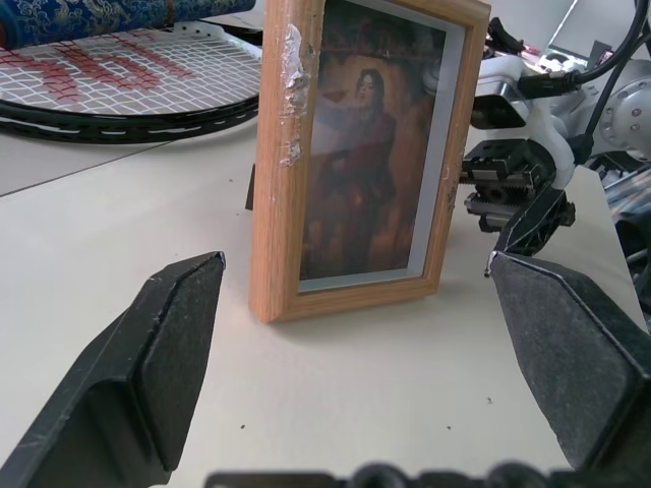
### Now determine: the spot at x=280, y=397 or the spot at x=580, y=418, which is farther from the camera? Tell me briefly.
The spot at x=280, y=397.

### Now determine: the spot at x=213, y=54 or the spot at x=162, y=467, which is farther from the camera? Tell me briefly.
The spot at x=213, y=54.

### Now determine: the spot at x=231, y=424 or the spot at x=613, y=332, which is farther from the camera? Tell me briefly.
The spot at x=231, y=424.

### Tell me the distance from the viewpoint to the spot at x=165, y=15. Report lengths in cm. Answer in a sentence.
It's about 41.6 centimetres away.

